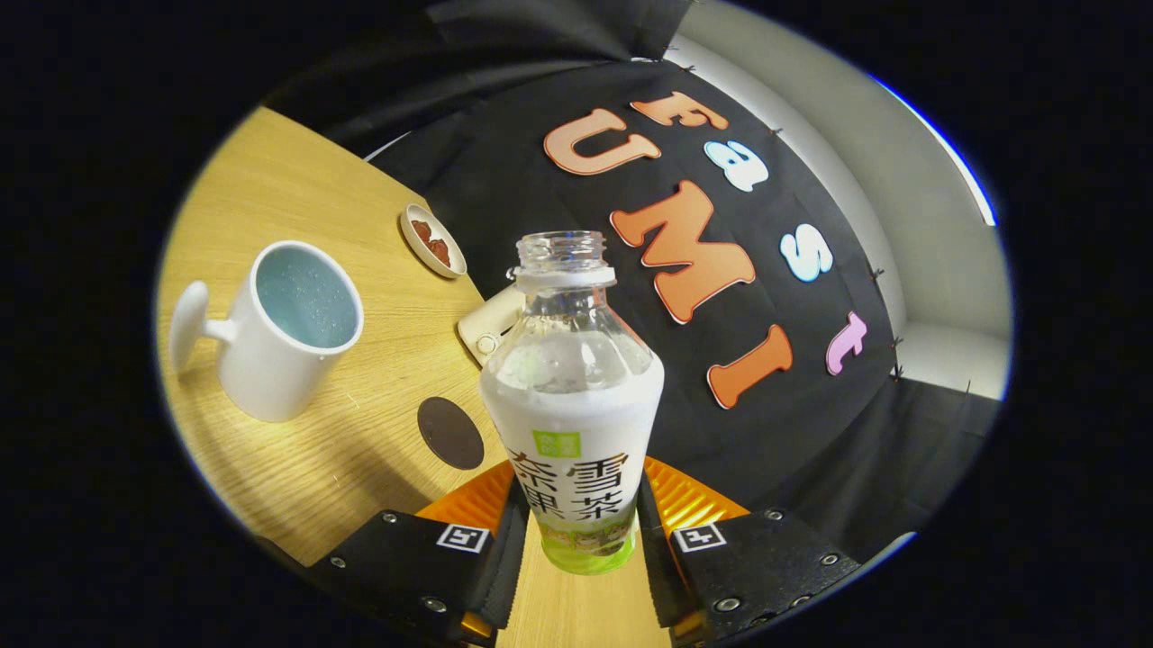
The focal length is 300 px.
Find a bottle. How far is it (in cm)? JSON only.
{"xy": [574, 372], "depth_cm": 7.8}
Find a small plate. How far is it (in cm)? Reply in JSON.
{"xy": [450, 273], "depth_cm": 46.9}
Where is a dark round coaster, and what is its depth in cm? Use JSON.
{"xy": [450, 433], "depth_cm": 27.2}
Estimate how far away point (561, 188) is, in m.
0.69
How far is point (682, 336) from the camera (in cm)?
69.2
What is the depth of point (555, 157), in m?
0.69
